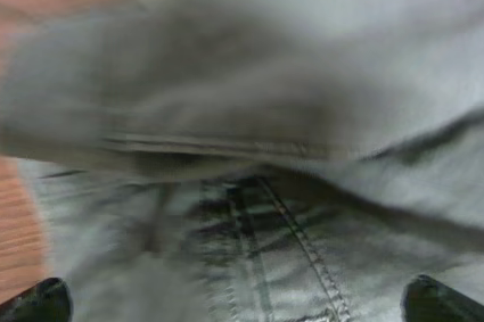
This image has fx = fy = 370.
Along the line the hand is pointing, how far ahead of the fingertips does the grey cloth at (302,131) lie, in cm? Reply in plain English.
The along-axis distance from the fingertips to the grey cloth at (302,131) works out to 12.4 centimetres.

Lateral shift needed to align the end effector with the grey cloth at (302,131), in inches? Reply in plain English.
The lateral move that lines the hand up with the grey cloth at (302,131) is 1.4 inches right.

